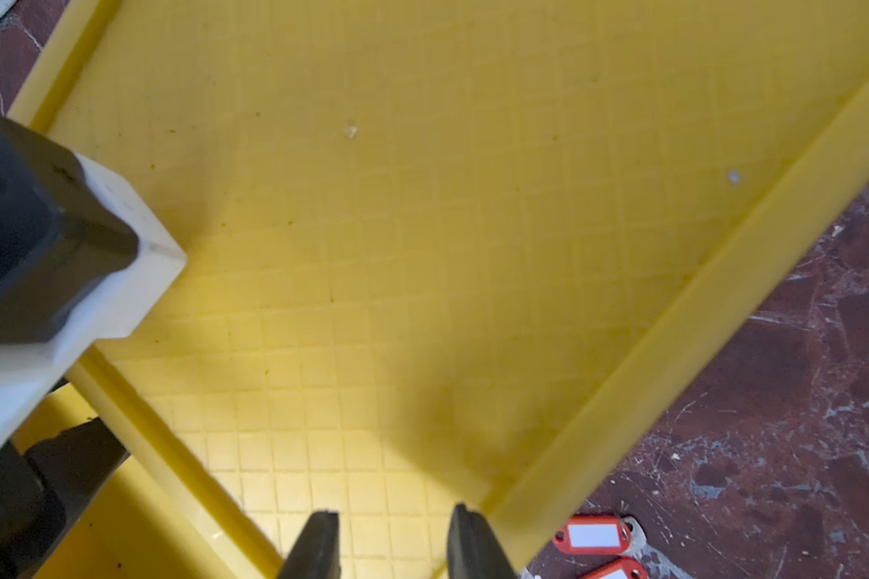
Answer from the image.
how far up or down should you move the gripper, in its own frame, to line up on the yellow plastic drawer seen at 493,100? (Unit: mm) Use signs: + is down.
-71

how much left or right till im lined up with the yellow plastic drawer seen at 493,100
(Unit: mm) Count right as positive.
23

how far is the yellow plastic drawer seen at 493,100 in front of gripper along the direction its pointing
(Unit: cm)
5.1

